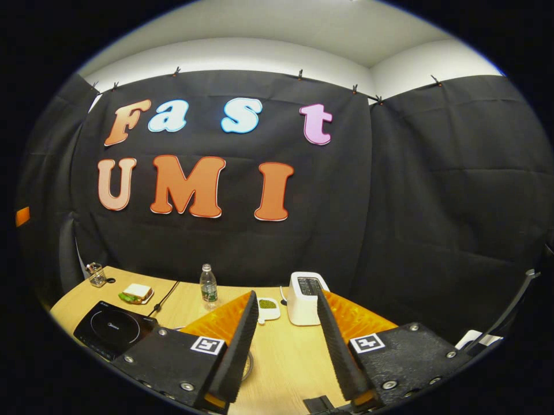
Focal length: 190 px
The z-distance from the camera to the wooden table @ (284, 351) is 365mm.
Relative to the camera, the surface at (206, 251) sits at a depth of 796mm.
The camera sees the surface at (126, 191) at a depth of 663mm.
